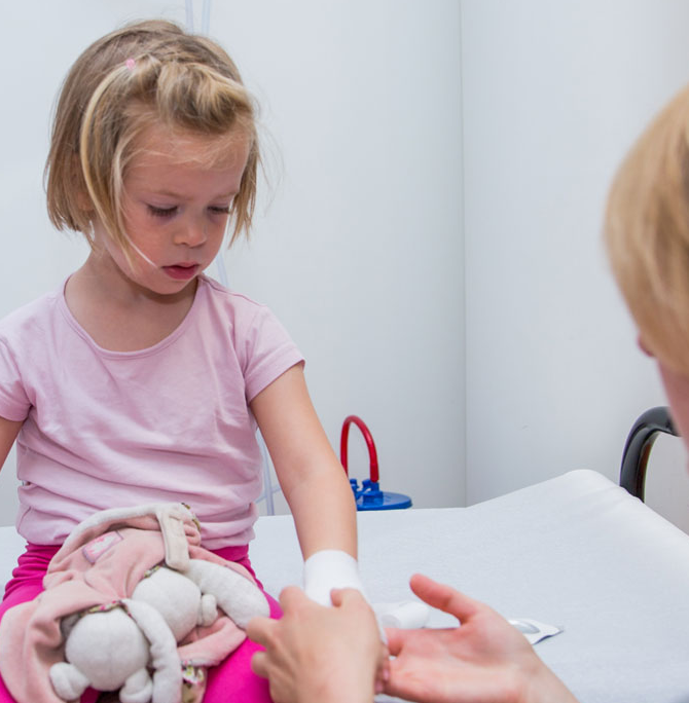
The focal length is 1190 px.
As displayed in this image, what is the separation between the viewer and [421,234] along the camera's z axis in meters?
2.63

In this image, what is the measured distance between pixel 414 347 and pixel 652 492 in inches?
25.6

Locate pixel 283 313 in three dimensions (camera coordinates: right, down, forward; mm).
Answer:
(-130, -80, 2597)

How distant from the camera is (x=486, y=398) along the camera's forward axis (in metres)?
2.50

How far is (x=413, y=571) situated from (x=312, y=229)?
3.48 feet

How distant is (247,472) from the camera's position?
1506mm

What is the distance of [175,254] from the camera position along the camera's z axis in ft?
4.54

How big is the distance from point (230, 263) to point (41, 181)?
1.35 ft

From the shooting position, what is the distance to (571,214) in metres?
2.24

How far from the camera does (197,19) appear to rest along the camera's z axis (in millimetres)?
2460

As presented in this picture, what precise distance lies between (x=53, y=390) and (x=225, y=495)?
0.24 meters

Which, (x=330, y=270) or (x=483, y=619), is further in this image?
(x=330, y=270)

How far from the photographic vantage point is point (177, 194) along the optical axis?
1357mm

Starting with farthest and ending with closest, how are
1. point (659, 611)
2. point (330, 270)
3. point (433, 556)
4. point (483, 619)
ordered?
1. point (330, 270)
2. point (433, 556)
3. point (659, 611)
4. point (483, 619)

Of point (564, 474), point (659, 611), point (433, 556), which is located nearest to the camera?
point (659, 611)

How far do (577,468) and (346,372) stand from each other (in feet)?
1.94

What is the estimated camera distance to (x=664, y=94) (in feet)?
7.18

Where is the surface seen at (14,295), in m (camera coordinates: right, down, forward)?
(-0.66, -0.11, 2.47)

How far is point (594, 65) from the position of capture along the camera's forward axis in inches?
86.3

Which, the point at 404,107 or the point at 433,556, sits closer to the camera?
the point at 433,556

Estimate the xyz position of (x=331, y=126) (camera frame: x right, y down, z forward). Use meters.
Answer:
(-0.03, -0.48, 2.56)

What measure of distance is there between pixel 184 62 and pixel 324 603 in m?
0.64

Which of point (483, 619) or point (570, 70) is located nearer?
point (483, 619)
